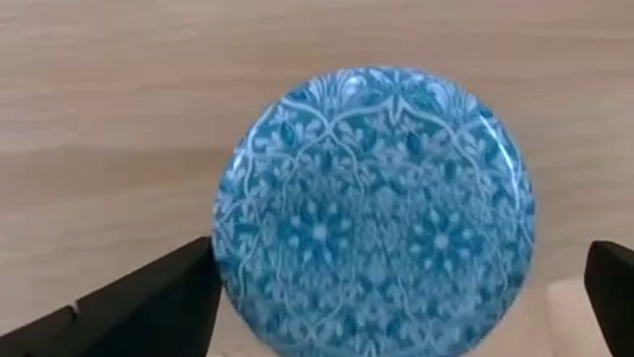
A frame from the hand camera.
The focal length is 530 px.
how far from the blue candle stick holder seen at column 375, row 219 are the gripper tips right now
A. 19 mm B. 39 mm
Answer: A
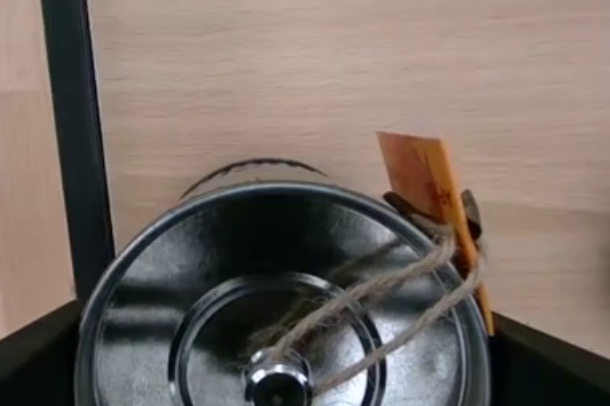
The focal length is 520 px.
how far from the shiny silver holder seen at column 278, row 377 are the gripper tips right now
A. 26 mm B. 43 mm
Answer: A
